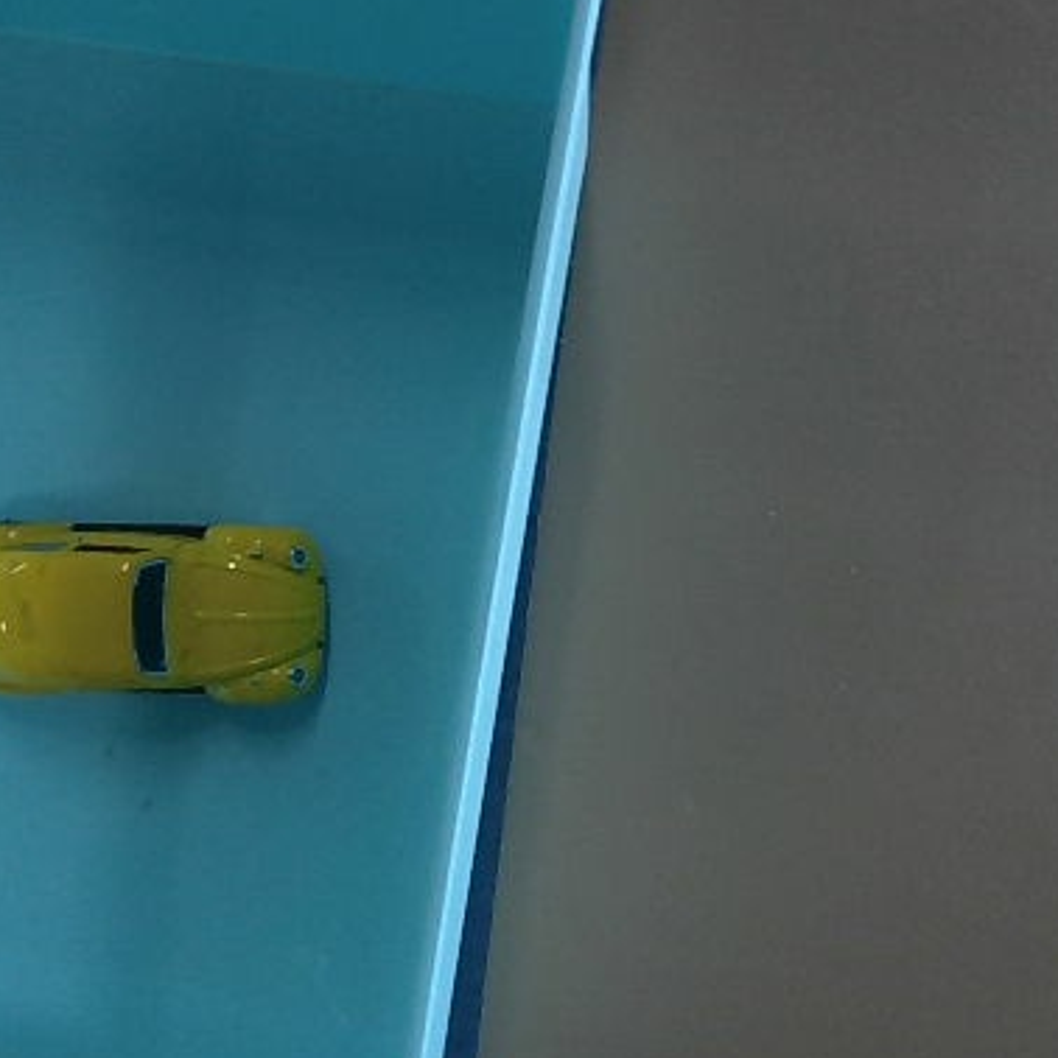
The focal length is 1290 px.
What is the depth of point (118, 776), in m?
0.38
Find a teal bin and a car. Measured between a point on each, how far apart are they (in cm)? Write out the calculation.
Teal bin: pixel (146, 225), depth: about 36.3 cm
Car: pixel (51, 605), depth: about 33.3 cm
Offset across the image: about 10.8 cm
Depth offset = 36.3 - 33.3 = 3.0 cm
Distance = sqrt(offset across the image^2 + depth offset^2) = sqrt(10.8^2 + 3.0^2) = 11.2 cm
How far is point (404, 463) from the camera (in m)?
0.36
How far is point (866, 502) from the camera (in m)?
0.35
